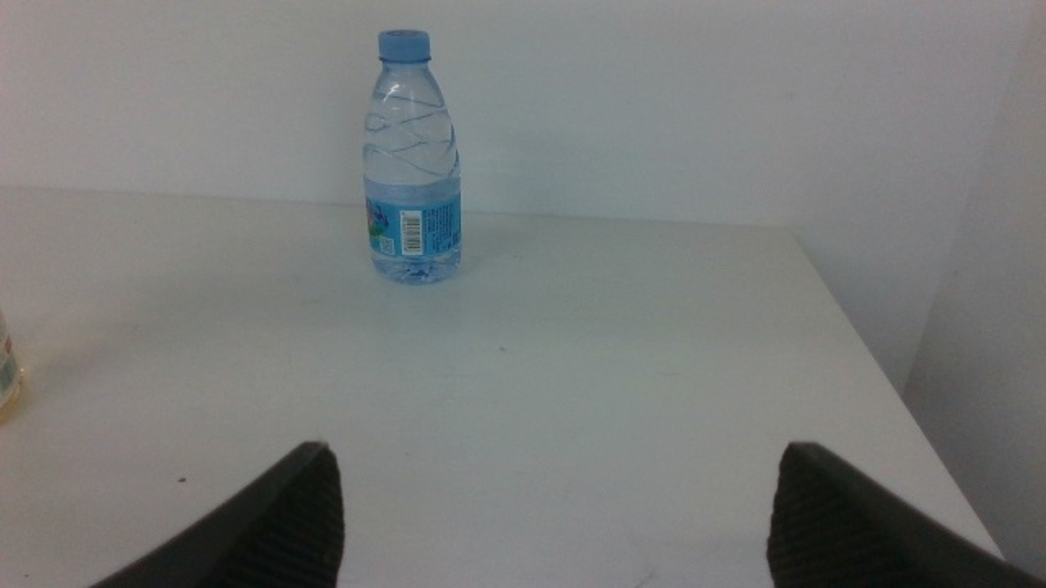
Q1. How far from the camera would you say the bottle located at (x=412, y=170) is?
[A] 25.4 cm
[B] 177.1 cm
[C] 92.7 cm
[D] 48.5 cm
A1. [D] 48.5 cm

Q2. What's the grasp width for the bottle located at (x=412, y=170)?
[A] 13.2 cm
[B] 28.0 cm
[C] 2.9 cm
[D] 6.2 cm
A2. [D] 6.2 cm

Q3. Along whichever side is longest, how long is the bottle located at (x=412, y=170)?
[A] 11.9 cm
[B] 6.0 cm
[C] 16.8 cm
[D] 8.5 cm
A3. [C] 16.8 cm

